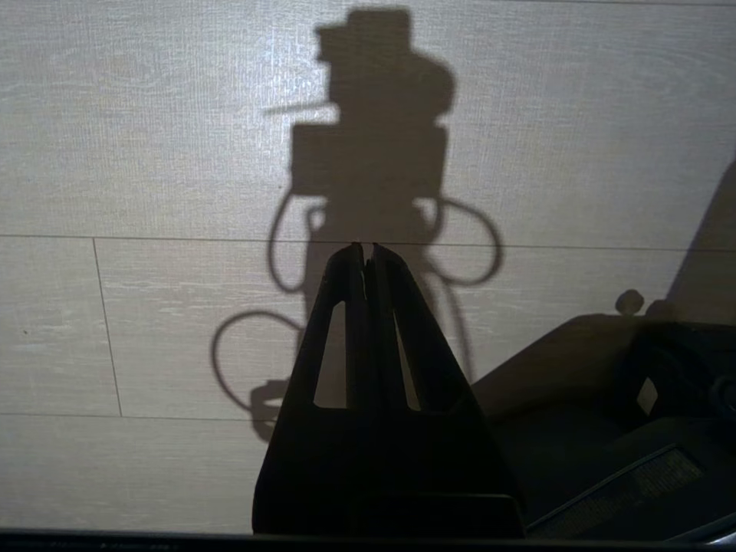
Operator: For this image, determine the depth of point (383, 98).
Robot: Point (383, 98) sits about 40.5 cm away.
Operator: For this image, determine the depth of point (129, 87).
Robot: Point (129, 87) sits about 38.2 cm away.
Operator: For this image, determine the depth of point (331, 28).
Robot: Point (331, 28) sits about 38.3 cm away.
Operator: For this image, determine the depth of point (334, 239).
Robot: Point (334, 239) sits about 44.6 cm away.
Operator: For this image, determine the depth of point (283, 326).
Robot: Point (283, 326) sits about 47.3 cm away.
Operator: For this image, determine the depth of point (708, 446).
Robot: Point (708, 446) sits about 31.5 cm away.
